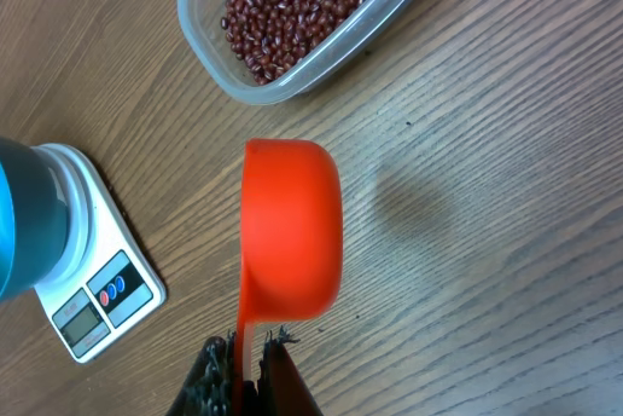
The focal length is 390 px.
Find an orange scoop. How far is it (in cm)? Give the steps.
Location: (291, 189)
Edges: (242, 257), (341, 262)
Apparent span = √((341 − 242)² + (262 − 257)²) = 99 px
True span ≈ 2.4 cm
Distance from the camera = focal length × true span ÷ apparent span = 390 × 2.4 ÷ 99 = 9.5 cm
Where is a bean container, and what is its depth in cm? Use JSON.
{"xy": [345, 36], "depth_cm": 20.8}
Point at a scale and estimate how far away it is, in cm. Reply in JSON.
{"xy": [100, 290], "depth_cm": 38.6}
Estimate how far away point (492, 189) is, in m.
0.241
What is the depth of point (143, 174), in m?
0.377
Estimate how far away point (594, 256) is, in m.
0.220
